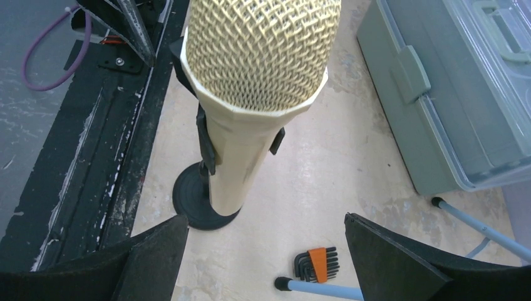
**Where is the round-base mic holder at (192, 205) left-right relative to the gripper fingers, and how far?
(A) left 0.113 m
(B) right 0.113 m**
A

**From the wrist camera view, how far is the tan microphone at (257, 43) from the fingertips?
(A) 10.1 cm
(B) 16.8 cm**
A

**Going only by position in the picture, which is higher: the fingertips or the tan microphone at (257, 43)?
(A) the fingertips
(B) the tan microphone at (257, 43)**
B

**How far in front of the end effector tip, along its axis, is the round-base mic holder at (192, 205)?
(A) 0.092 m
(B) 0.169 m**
B

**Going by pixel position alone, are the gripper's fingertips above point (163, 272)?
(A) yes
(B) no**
A

